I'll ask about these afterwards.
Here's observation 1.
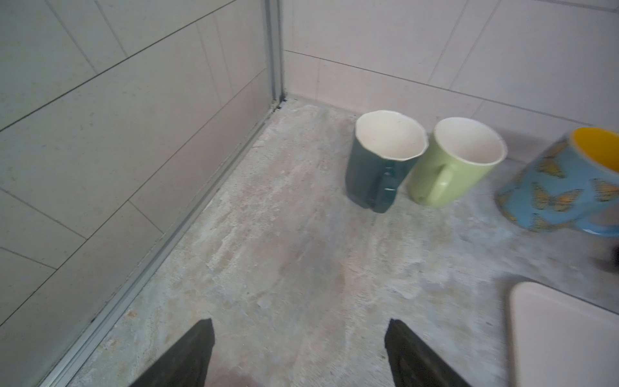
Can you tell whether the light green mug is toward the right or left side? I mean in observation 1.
right

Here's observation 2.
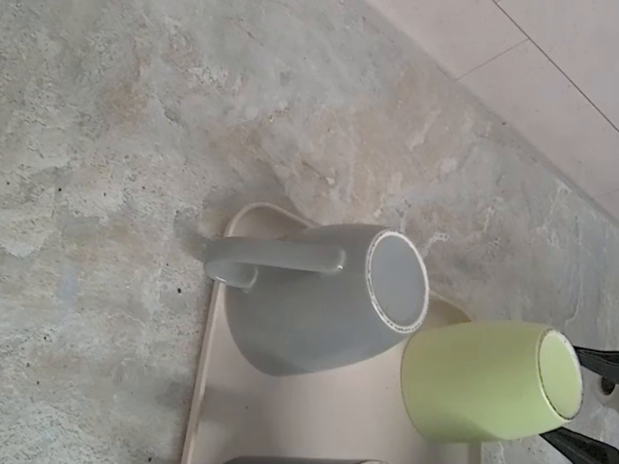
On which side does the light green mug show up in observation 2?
right

